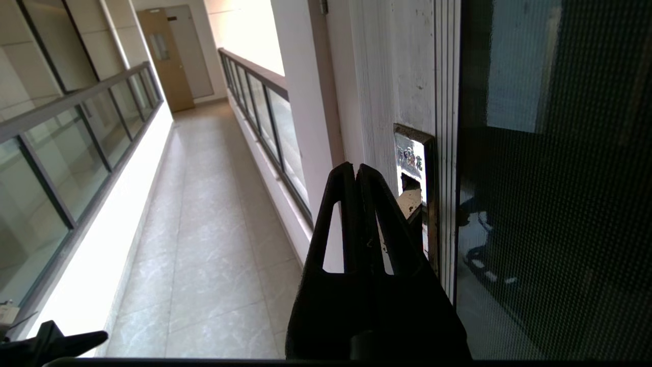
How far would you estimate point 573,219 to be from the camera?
0.876ft

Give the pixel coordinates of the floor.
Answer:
(214, 245)

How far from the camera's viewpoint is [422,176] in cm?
45.8

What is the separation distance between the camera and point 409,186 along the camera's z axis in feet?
1.630

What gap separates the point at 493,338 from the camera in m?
0.433

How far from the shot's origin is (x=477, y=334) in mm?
461

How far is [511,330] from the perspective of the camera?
39.1 cm

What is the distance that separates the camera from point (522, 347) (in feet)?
1.265
